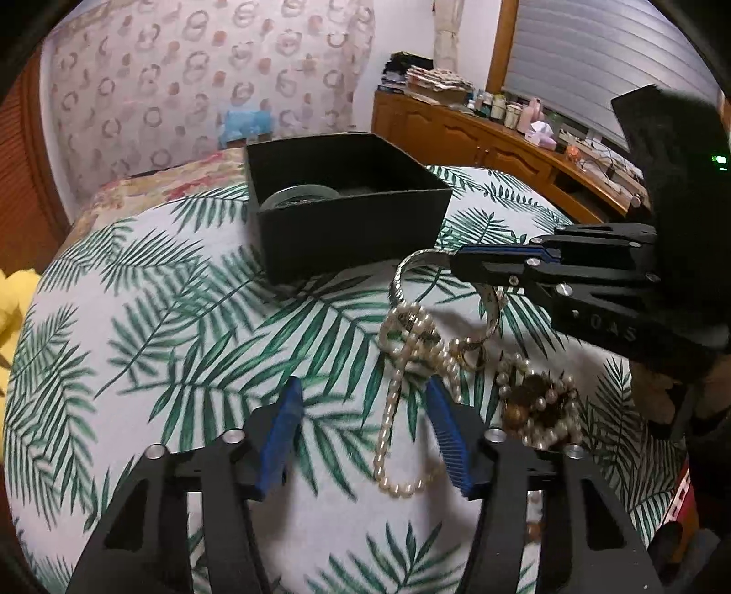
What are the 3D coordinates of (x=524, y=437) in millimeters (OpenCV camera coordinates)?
(80, 63, 114)

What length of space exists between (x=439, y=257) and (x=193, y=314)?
15.6 centimetres

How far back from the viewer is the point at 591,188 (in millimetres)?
776

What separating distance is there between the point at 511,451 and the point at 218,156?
1.436 m

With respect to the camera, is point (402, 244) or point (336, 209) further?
point (402, 244)

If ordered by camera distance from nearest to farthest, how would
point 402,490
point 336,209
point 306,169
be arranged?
point 402,490 < point 336,209 < point 306,169

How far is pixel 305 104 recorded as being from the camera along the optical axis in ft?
5.136

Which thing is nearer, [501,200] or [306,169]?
[306,169]

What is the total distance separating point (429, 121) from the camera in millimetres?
1410

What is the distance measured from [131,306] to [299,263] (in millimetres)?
129

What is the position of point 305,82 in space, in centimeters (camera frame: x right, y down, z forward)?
(-41.3, -158.2, 143.7)

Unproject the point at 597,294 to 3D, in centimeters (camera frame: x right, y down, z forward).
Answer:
(9.0, -0.7, 8.2)

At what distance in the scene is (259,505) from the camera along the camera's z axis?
3.76 inches

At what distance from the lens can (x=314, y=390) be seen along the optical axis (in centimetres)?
13.5

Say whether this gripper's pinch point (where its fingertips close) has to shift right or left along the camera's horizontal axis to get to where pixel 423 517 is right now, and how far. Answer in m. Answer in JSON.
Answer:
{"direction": "right", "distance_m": 0.026}

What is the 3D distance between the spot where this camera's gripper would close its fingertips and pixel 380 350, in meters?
0.029

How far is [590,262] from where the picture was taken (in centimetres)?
11.8

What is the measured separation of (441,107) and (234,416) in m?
1.810

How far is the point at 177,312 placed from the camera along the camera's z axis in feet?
0.500

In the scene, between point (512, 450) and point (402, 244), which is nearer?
point (512, 450)

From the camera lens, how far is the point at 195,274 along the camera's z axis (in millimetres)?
174

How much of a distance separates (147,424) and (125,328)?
74mm

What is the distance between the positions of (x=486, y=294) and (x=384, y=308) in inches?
2.55

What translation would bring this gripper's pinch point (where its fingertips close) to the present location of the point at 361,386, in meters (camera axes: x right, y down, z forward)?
(-0.002, 0.003, 0.009)

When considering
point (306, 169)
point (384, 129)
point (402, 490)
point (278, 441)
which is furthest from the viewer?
point (384, 129)

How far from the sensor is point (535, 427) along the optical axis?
0.388ft

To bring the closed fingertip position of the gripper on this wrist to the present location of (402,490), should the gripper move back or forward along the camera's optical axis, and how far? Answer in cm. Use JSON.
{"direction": "back", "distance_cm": 2.3}
